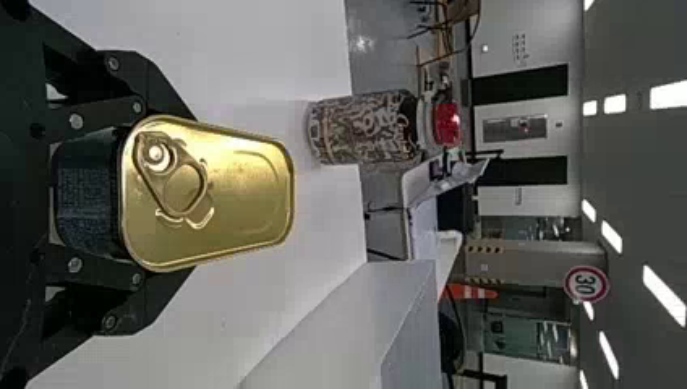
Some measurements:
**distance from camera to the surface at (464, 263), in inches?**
Looks like 256.5 in.

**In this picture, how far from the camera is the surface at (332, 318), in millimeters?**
The depth is 317 mm.

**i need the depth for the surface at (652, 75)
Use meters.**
It's 4.295 m away.

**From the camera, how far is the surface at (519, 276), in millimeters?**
Roughly 6189 mm.

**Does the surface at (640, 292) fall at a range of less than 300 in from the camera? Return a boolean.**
true

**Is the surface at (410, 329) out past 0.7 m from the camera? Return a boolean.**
false

